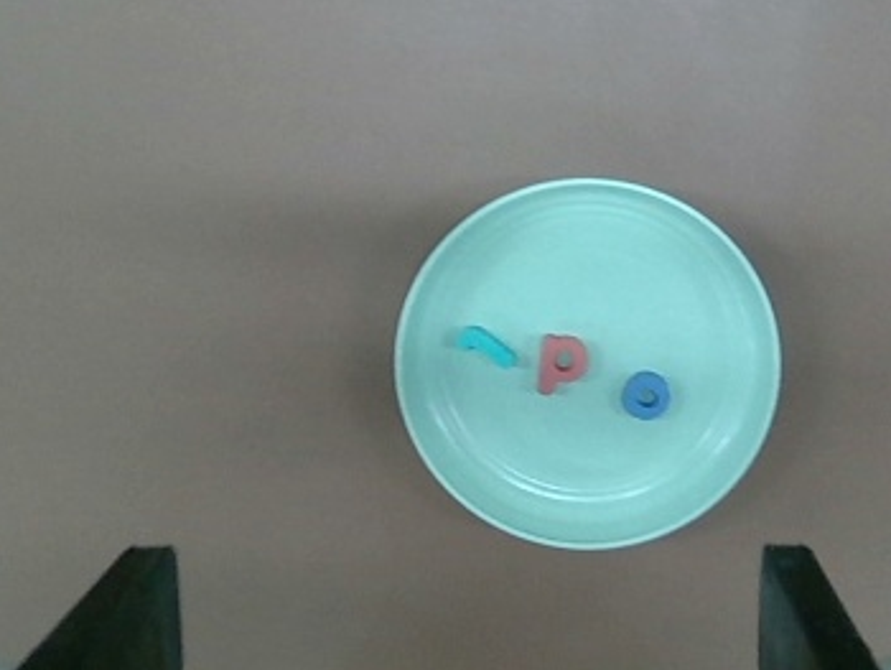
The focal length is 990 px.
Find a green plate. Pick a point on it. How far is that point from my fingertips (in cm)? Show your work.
Where the fingertips would meet: at (472, 567), depth: about 16.4 cm
Green plate: at (614, 266), depth: about 52.0 cm
Forward = object depth - fingertip depth = 52.0 - 16.4 = 35.6 cm
Right of the fingertips: about 5.2 cm
Down from the fingertips: about -2.5 cm
Distance = sqrt(forward^2 + right^2 + down^2) = sqrt(35.6^2 + 5.2^2 + (-2.5)^2) = 36.1 cm
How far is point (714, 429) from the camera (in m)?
0.524
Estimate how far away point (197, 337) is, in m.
0.537
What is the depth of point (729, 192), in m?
0.519
